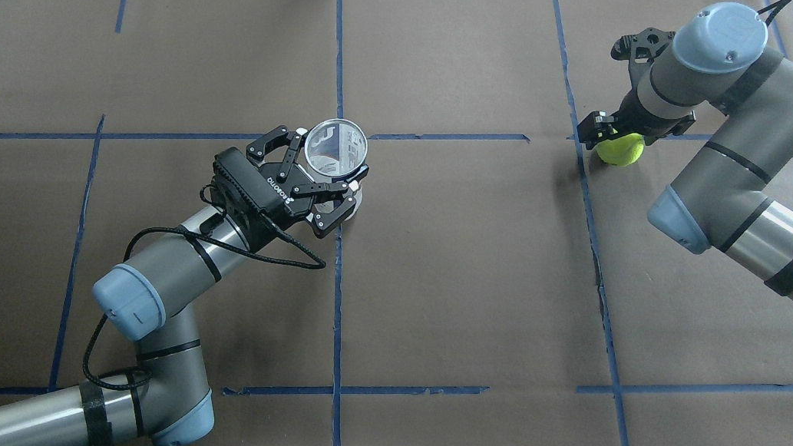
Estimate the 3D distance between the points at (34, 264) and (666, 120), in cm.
92.5
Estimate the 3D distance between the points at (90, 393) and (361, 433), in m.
0.35
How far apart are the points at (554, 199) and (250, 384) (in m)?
0.55
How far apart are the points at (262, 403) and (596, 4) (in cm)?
89.9
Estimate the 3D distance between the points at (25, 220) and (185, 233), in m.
0.44
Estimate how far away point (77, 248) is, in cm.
82.5
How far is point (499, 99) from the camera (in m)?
0.93
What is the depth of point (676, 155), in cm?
89.1
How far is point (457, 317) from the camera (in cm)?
79.2
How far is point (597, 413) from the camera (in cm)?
74.8
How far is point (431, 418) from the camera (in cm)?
74.3
